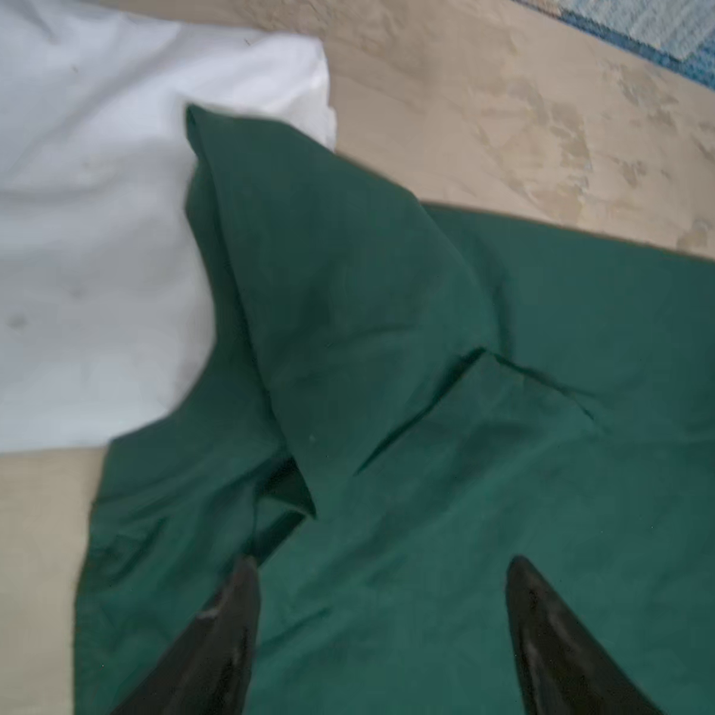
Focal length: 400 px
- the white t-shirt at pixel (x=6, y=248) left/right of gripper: Left
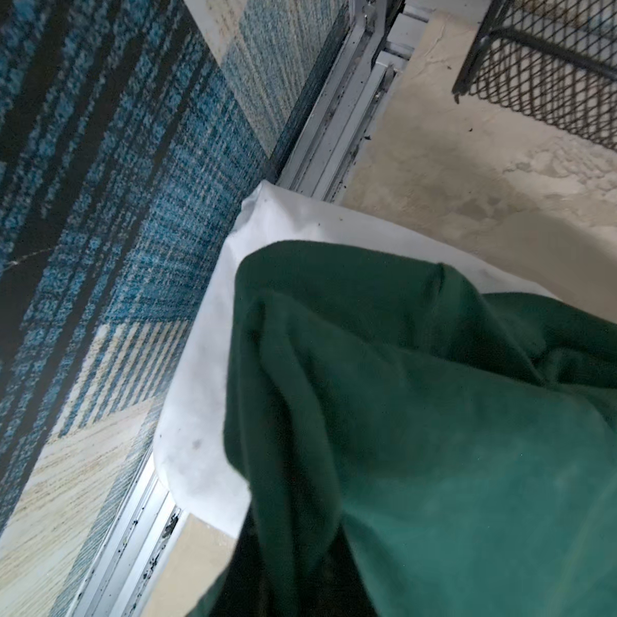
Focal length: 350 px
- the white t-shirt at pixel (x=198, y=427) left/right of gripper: Left
